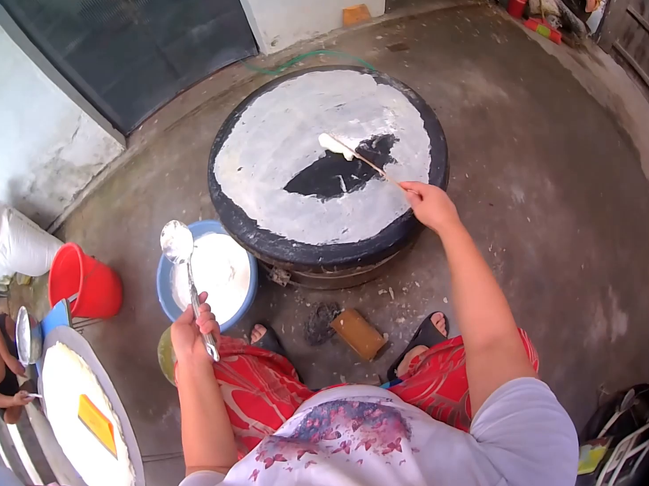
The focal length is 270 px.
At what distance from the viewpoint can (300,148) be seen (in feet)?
1.981

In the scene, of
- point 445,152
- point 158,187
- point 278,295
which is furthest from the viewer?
point 158,187

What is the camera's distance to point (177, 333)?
35.8 cm

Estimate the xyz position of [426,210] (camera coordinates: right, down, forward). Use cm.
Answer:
(17.0, -5.2, 43.0)

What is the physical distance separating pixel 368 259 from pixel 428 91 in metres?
0.911

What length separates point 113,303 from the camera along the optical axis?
2.707 feet

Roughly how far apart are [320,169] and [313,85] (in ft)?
0.948

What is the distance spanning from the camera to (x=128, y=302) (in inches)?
34.04

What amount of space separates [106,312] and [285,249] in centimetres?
84.7

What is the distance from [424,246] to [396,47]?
3.351 ft

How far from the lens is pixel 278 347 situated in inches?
29.55

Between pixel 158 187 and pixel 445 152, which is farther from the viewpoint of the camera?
pixel 158 187

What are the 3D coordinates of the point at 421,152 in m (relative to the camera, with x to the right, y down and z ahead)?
(0.226, -0.203, 0.575)

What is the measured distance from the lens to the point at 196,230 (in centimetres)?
80.4

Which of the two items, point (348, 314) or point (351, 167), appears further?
point (348, 314)

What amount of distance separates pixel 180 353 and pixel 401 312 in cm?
61.0

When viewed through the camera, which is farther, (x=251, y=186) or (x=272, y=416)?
(x=251, y=186)

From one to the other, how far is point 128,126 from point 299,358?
1.319 meters

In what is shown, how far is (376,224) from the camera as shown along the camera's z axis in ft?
1.753

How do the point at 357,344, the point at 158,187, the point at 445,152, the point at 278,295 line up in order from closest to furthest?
the point at 445,152 → the point at 357,344 → the point at 278,295 → the point at 158,187

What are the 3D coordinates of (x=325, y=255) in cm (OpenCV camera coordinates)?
(0.2, 2.4, 53.4)

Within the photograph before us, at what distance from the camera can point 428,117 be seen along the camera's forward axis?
0.600 m

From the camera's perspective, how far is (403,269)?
2.623ft
